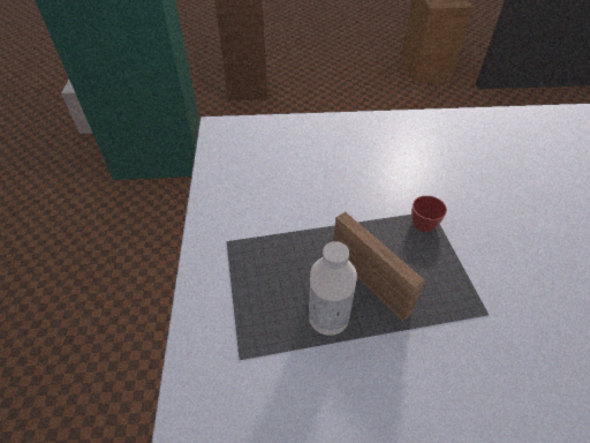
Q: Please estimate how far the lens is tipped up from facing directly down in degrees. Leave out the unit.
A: 41
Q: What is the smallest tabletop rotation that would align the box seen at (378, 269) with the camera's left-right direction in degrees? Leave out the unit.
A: 52
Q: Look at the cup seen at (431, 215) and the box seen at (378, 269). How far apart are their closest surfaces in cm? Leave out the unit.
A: 11
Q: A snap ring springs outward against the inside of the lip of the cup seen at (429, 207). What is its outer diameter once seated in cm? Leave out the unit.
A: 5
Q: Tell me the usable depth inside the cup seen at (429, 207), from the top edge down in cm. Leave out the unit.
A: 4
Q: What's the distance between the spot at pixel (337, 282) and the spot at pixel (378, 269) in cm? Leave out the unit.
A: 10
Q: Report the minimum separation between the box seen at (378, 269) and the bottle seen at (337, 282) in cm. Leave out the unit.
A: 5
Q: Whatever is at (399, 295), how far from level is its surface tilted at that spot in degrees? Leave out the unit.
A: 90
